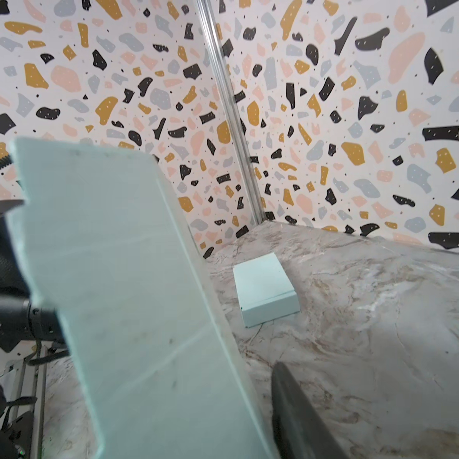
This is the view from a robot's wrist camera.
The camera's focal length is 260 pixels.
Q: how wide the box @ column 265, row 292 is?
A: About 10.1 cm.
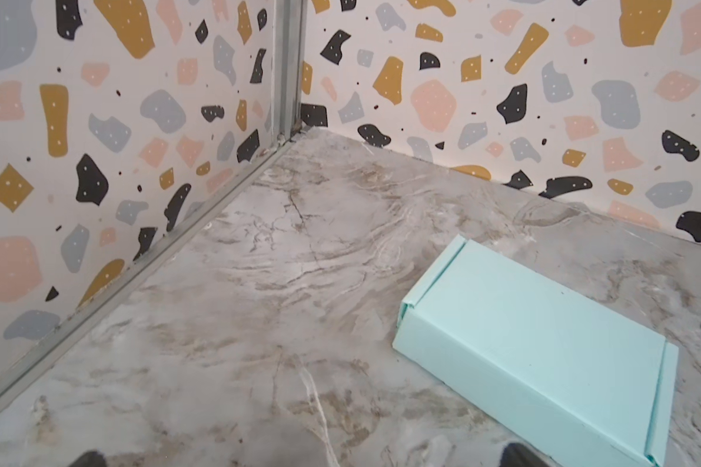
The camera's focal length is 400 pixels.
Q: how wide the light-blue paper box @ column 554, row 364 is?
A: About 11.1 cm.
